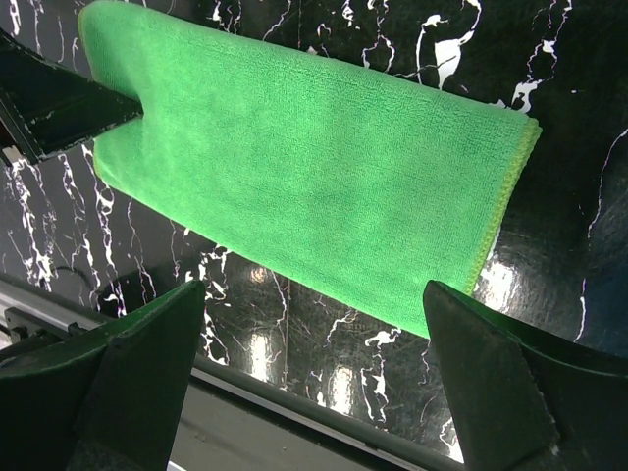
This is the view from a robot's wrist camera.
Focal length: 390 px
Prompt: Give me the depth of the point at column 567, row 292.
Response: 20.3 cm.

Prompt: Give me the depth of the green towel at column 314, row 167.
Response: 23.2 cm.

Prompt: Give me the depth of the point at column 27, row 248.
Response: 45.2 cm.

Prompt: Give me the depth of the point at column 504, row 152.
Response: 17.6 cm.

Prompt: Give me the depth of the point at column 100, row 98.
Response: 26.2 cm.

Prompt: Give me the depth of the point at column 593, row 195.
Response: 18.6 cm.

